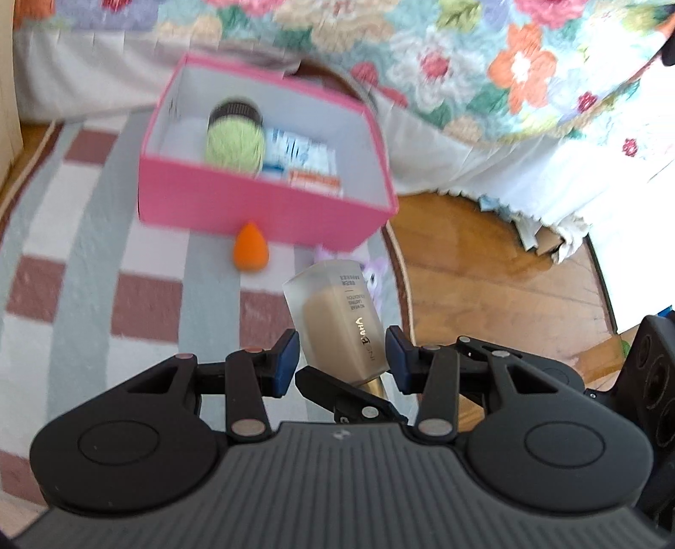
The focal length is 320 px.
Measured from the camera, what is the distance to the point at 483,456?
0.164 ft

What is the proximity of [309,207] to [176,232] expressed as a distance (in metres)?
0.15

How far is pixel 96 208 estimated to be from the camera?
275mm

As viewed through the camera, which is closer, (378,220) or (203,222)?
(203,222)

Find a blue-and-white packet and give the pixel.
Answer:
[298, 153]

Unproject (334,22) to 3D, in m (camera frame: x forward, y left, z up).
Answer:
(0.322, 0.005, 0.328)

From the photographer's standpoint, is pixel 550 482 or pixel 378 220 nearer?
pixel 550 482

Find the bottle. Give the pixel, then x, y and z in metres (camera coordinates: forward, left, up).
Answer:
(337,313), at (0.146, 0.000, -0.018)

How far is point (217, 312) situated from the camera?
1.011 feet

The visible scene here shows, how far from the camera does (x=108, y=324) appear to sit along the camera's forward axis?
0.24 meters

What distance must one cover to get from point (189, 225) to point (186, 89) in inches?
8.02

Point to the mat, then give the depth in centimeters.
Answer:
(81, 236), 25.5 centimeters

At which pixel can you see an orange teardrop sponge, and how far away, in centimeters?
(250, 245), 32.3 centimeters

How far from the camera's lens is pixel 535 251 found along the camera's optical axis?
0.85 meters

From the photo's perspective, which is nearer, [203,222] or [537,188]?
[203,222]

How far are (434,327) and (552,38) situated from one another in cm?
52.9

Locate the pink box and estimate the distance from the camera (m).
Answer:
[268, 211], 0.321 m

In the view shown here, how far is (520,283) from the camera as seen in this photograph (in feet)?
2.28

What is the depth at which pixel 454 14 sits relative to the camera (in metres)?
0.28

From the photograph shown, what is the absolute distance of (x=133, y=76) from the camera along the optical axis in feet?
1.01

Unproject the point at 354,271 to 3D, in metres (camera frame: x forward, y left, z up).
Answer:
(0.157, -0.008, 0.002)

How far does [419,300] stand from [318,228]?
0.686 feet
